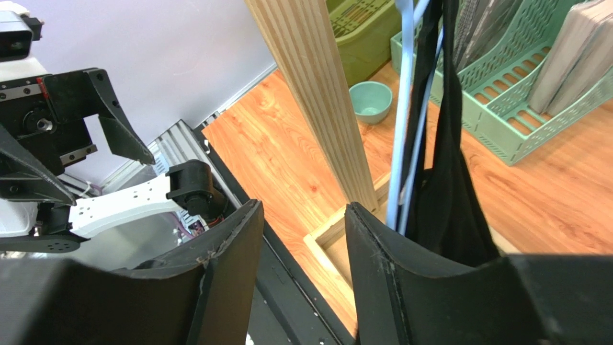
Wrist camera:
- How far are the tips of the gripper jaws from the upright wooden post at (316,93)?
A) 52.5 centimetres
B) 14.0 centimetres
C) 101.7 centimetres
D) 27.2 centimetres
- B
